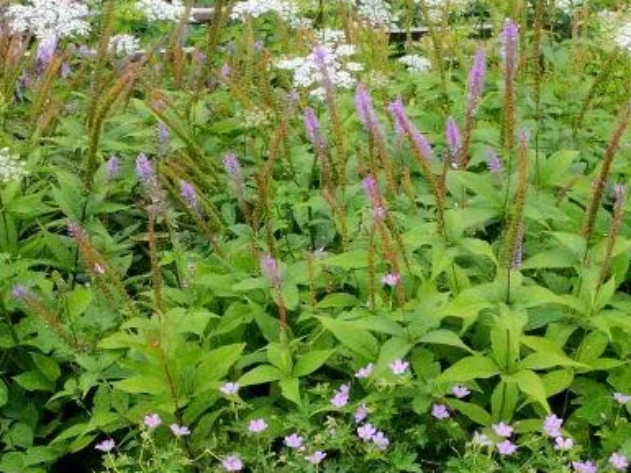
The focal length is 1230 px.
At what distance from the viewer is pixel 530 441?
277 centimetres

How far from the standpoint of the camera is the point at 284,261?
3.60m

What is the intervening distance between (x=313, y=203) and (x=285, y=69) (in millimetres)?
935

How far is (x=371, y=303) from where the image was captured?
3.23 meters

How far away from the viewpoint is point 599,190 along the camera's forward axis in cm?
315

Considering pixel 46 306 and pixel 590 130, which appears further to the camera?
pixel 590 130

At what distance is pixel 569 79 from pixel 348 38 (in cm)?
86

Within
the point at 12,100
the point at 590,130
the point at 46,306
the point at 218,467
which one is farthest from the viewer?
the point at 12,100

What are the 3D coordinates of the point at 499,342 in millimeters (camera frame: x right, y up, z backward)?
(452, -261, -2988)

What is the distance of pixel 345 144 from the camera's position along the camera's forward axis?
3814mm

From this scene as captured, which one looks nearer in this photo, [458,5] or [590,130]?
[590,130]

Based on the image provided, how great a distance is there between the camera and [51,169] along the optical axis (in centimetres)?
417

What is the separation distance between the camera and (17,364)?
11.7ft

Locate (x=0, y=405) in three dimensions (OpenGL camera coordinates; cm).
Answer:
(-83, -45, -328)

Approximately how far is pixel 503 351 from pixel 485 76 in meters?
1.58

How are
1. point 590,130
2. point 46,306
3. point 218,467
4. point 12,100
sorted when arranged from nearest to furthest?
1. point 218,467
2. point 46,306
3. point 590,130
4. point 12,100

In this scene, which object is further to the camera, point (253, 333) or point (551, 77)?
point (551, 77)

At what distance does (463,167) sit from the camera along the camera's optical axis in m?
3.79

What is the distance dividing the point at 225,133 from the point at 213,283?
997 mm

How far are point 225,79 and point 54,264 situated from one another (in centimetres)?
97

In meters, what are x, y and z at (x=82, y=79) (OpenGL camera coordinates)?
(-0.93, 0.62, -5.12)

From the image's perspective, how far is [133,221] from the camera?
420 cm

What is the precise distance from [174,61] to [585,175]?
1.65m
